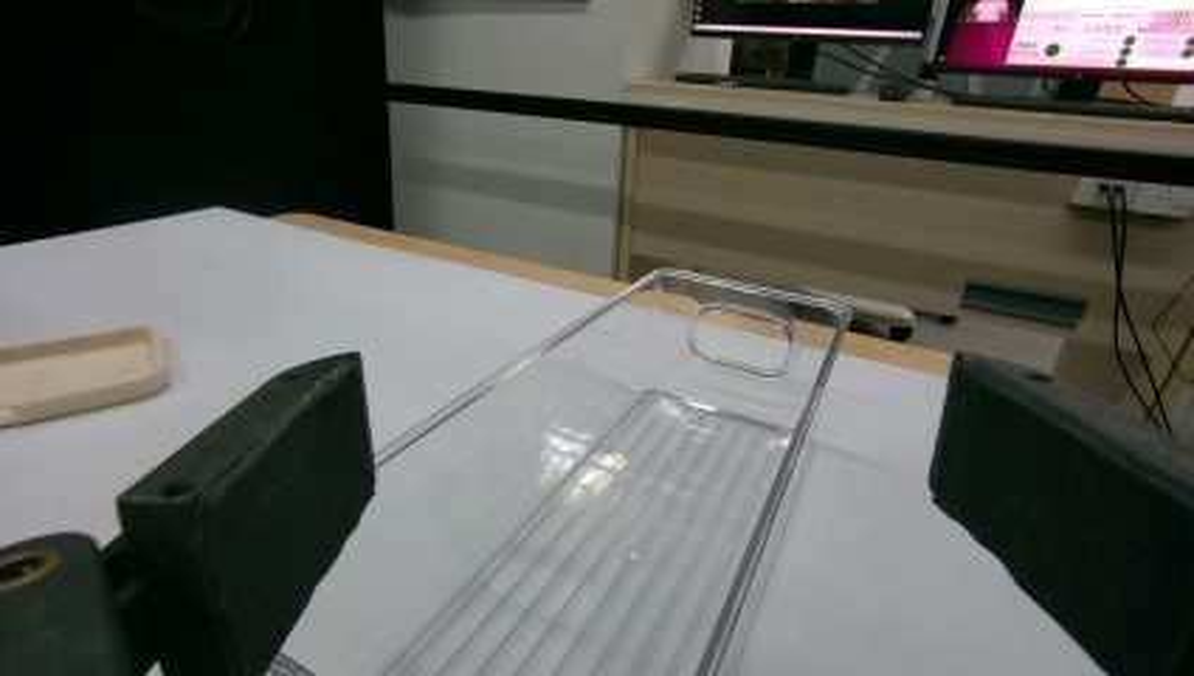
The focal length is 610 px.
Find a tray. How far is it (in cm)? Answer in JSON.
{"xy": [558, 550], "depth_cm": 23.2}
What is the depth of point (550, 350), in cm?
23.9
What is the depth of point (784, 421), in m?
0.326
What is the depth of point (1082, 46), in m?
1.318
